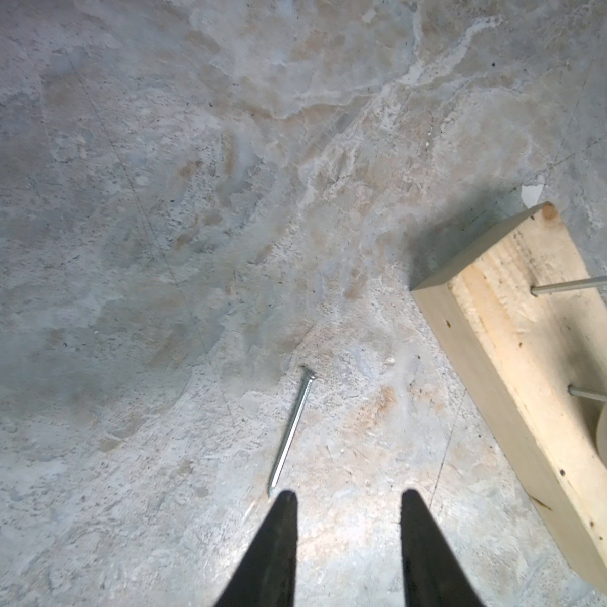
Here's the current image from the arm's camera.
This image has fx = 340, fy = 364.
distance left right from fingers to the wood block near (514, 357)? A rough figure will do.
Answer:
right: 83 millimetres
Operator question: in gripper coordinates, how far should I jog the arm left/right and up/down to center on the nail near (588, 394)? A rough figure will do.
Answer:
right: 122 millimetres and down: 26 millimetres
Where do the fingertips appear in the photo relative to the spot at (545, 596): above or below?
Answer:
above
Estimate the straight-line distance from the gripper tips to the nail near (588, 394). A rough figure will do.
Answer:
145 millimetres
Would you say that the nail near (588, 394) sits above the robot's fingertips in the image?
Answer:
yes
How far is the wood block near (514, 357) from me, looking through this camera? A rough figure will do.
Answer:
169 millimetres
